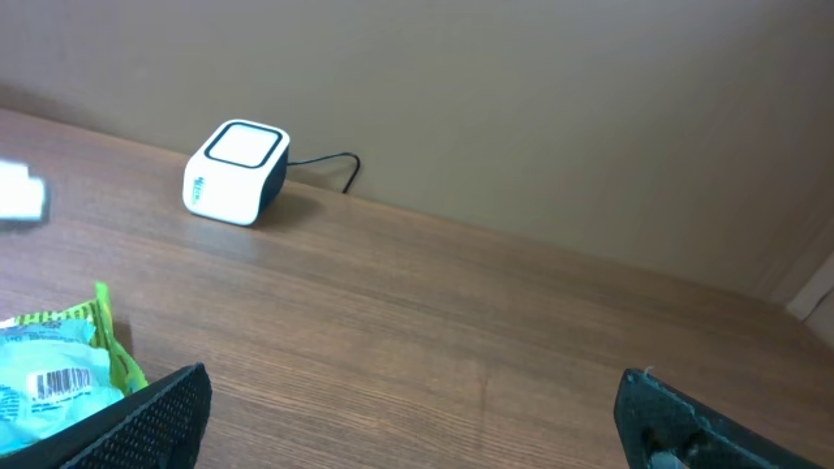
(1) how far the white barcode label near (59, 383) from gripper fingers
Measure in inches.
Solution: around 9.2 inches
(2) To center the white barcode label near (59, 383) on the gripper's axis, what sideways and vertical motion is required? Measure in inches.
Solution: 7.4 inches to the left, 3.7 inches down
